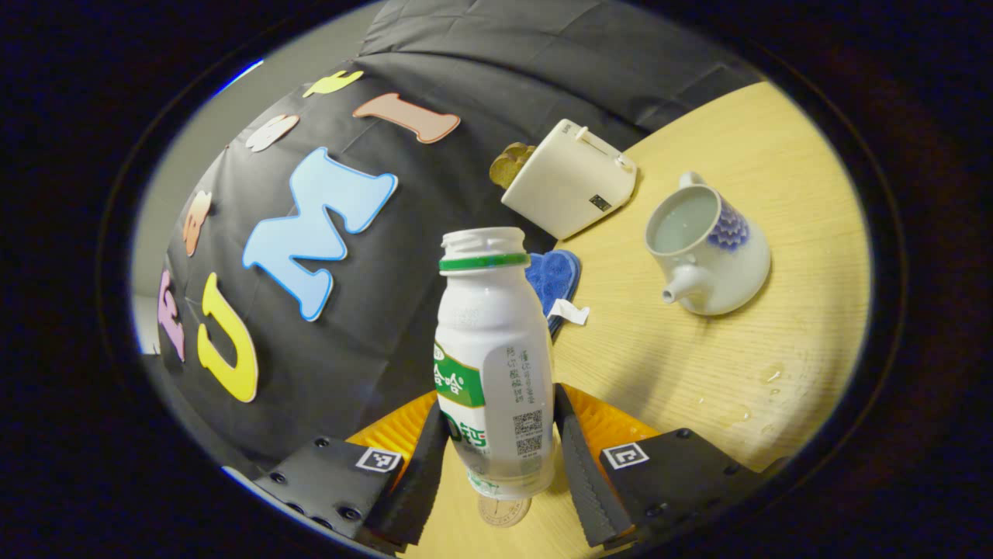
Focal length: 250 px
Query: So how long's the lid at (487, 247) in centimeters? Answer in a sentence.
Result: The maximum extent of the lid at (487, 247) is roughly 3.0 centimetres.
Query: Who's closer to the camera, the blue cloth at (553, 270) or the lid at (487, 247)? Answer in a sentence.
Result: Between the lid at (487, 247) and the blue cloth at (553, 270), the nearer to the camera turns out to be the lid.
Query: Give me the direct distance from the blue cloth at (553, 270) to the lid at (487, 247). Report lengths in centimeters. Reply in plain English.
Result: Straight-line distance, the blue cloth at (553, 270) to the lid at (487, 247): 27.1 centimetres.
